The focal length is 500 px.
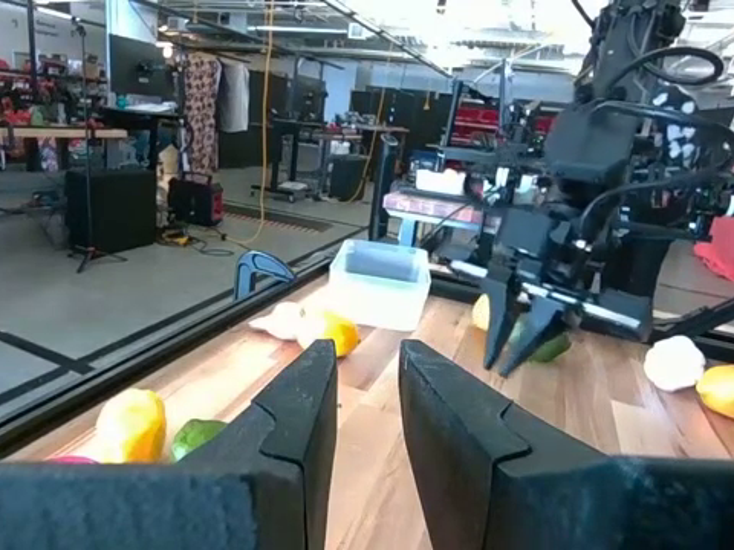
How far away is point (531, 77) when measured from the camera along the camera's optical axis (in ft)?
15.67

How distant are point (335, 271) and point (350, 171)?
508.3 centimetres

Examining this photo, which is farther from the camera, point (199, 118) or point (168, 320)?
point (199, 118)

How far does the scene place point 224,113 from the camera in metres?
4.52

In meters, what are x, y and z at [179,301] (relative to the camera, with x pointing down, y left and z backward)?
(0.157, 1.103, -2.829)

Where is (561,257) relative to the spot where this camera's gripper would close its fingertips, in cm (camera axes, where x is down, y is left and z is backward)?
(-3.4, -15.7, -30.8)

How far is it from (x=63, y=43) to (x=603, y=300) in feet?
14.68

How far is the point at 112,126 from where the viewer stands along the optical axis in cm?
361.5

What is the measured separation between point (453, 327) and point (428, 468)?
0.59 meters

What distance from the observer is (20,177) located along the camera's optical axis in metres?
3.16

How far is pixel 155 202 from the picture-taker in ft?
12.43

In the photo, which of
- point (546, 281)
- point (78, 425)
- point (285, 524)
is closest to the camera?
point (285, 524)

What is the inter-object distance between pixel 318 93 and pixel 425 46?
1134 millimetres

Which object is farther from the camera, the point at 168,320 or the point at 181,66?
the point at 181,66

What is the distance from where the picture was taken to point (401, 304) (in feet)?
2.01

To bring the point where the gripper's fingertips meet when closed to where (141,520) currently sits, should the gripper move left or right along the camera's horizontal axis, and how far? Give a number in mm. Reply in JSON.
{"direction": "left", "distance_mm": 18}

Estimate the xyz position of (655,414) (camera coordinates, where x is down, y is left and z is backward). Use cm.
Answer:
(13.8, -28.3, -50.8)

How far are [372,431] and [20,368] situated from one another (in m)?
2.08

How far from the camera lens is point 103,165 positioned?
3.67 m

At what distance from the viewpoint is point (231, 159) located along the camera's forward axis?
5.35 metres

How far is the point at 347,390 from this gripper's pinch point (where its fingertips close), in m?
0.37

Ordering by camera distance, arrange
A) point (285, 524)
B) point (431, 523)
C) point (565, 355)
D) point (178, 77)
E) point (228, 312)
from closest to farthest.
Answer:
point (285, 524) < point (431, 523) < point (228, 312) < point (565, 355) < point (178, 77)

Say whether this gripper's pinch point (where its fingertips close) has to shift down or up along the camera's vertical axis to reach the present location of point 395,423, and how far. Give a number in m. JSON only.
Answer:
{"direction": "down", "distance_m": 0.109}

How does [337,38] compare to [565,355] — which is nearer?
[565,355]

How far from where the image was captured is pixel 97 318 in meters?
2.46

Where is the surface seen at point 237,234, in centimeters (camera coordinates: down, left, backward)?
(-36.9, 117.9, -442.6)

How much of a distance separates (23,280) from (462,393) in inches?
134.48
